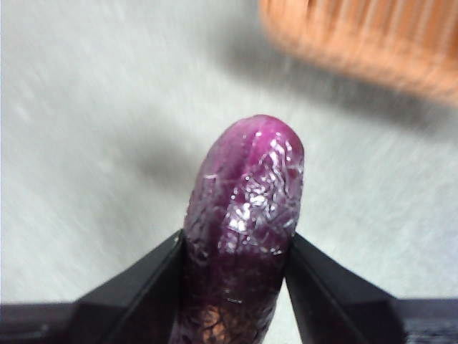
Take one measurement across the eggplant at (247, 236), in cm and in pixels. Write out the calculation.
Physical size ≈ 3.6 cm
Endpoints: (185, 221), (288, 246)
Apparent size = √((288 − 185)² + (246 − 221)²) = 106 px
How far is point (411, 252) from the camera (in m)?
0.317
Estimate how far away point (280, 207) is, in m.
0.102
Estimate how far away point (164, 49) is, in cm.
41.6
